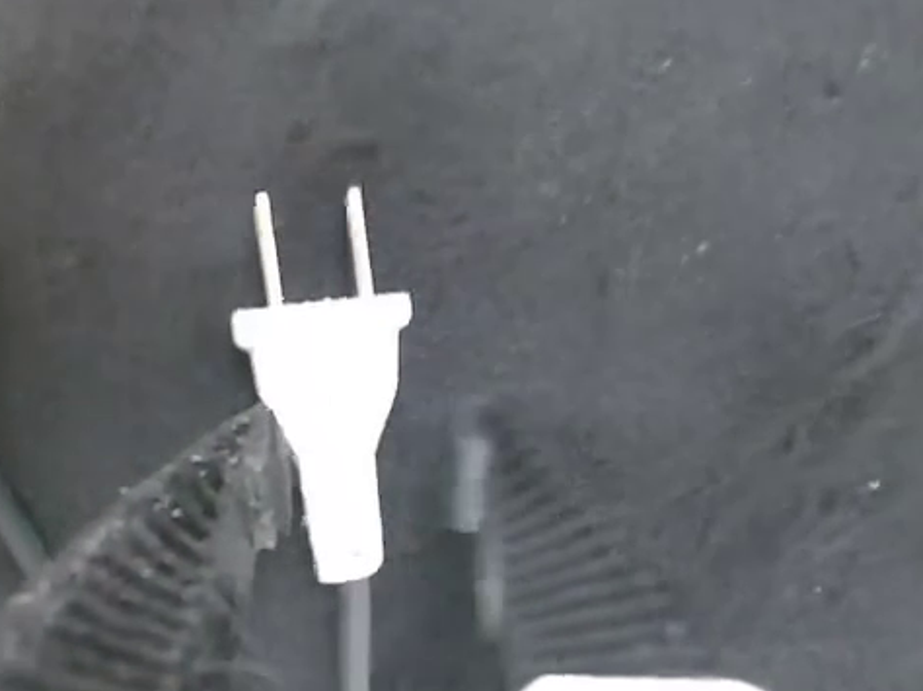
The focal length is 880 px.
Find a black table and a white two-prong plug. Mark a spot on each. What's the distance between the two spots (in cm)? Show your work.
Black table: at (690, 98), depth ≈ 12.5 cm
White two-prong plug: at (324, 374), depth ≈ 11.7 cm
Gap across the image ≈ 6.4 cm
Depth gap = 12.5 - 11.7 = 0.8 cm
Total distance = √(gap across the image² + depth gap²) = √(6.4² + 0.8²) = 6.4 cm
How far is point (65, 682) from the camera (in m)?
0.078
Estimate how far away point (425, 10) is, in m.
0.120
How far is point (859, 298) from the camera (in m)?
0.133
